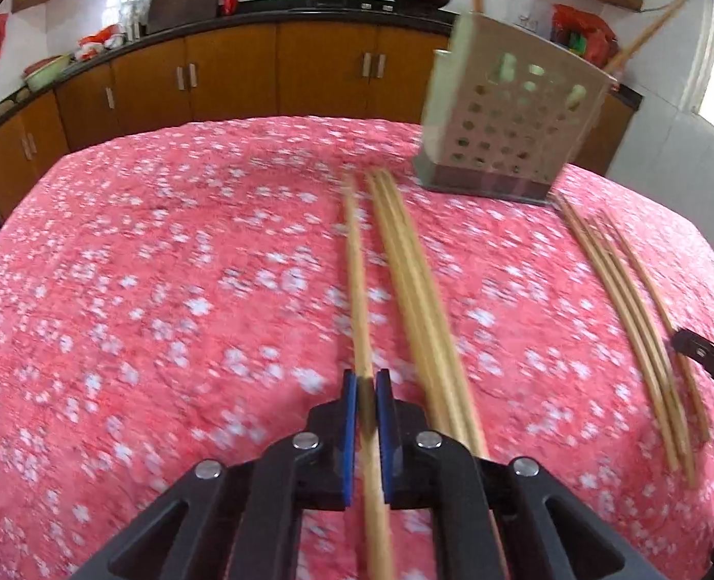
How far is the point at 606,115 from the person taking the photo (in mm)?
1140

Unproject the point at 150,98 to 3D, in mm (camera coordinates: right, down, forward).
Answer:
(-904, -847, 962)

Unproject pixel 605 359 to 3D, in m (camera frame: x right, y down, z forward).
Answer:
(0.155, 0.042, 0.149)

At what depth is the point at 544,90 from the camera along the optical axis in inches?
6.41

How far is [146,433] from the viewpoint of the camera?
10.4 centimetres

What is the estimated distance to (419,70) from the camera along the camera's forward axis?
1073 millimetres

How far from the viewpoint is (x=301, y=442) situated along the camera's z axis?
75mm

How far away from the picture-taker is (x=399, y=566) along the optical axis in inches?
3.24

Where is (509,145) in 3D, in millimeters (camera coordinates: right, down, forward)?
(117, -114, 206)

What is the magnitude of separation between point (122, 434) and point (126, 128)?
158.5 cm

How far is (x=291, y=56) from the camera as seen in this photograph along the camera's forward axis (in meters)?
0.979

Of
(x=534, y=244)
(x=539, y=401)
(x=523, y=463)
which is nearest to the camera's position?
(x=523, y=463)

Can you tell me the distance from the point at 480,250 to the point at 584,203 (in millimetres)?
209

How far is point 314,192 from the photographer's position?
0.719 ft

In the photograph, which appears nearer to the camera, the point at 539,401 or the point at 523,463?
the point at 523,463

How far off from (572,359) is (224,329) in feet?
0.618

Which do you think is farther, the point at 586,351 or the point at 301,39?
the point at 301,39

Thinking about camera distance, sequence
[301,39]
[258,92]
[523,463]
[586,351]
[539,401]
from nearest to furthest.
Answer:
1. [523,463]
2. [539,401]
3. [586,351]
4. [301,39]
5. [258,92]

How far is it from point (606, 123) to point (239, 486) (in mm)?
2092

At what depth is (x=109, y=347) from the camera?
4.95 inches

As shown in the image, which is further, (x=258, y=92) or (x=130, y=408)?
(x=258, y=92)

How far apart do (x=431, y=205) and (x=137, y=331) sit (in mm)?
211

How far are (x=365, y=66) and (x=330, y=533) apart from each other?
138.8 centimetres
